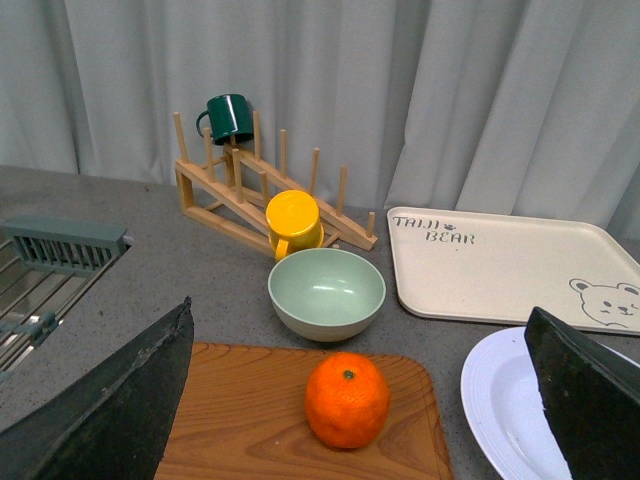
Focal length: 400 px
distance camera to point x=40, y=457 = 5.6 cm
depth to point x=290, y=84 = 65.7 cm
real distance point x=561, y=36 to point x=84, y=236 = 76.0 cm
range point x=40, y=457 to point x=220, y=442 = 33.0 cm
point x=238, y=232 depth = 64.4 cm
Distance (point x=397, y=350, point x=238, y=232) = 31.8 cm
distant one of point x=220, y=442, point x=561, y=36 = Point x=561, y=36
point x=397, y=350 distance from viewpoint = 46.8 cm
